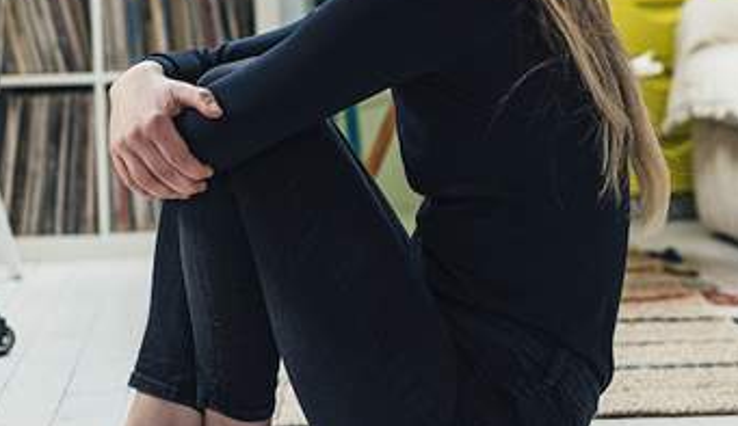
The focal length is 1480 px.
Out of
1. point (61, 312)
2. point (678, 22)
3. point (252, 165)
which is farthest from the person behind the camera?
point (678, 22)

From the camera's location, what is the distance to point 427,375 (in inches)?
51.6

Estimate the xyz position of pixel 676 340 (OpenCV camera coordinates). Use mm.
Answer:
(506, 210, 2442)

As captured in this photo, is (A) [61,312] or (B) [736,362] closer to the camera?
(B) [736,362]

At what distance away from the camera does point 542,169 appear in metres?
1.36

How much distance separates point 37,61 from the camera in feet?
12.0

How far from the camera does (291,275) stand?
50.8 inches

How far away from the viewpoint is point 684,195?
159 inches

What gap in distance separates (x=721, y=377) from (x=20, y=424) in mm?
996

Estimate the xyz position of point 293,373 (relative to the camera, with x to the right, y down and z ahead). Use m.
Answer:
(-0.07, 0.14, 1.34)

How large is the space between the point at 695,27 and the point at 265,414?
8.16ft

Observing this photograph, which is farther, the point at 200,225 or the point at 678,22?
the point at 678,22

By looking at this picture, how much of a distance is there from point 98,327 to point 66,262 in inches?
35.5

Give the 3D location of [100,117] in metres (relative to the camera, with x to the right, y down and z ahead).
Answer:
(-0.66, -0.23, 3.64)

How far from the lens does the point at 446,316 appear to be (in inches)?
55.2

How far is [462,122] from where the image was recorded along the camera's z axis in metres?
1.36

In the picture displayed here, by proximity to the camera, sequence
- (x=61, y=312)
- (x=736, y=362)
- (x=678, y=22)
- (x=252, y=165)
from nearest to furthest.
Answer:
(x=252, y=165)
(x=736, y=362)
(x=61, y=312)
(x=678, y=22)

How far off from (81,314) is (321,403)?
166 cm

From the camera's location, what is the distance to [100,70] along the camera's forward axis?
3.62 m

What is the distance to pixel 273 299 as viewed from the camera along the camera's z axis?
1.32 meters

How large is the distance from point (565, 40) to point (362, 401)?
1.24 feet

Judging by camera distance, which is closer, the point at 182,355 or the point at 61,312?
the point at 182,355

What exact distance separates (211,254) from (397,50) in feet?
0.83
